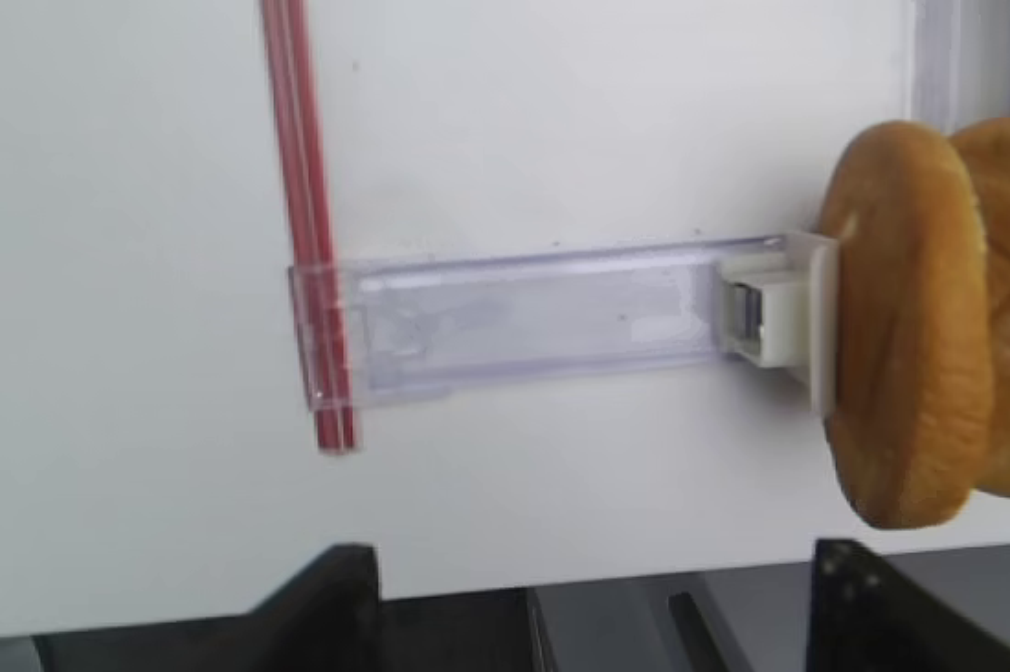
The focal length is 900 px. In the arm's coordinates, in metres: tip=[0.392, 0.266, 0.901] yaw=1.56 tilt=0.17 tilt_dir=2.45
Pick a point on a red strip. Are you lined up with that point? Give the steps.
Red strip: pixel (320, 302)
Where the gripper would land: (537, 380)
Error right in the picture ≈ -0.058 m
Error up in the picture ≈ 0.023 m
Picture right, in the arm's axes = (cos(yaw), sin(yaw)) = (cos(1.56), sin(1.56)) = (0.011, 1.000)
Picture up, in the arm's axes = (-sin(yaw), cos(yaw)) = (-1.000, 0.011)
Move = error right × picture right + error up × picture up = -0.058 × (0.011, 1.000) + 0.023 × (-1.000, 0.011) = (-0.024, -0.058) m
Goal = tip + move = (0.392, 0.266) + (-0.024, -0.058) = (0.368, 0.208) m
Distance to move = √((-0.024)² + (-0.058)²) = 0.063 m
Lined up (within 0.02 m)? 0.063 ≥ 0.02, so no
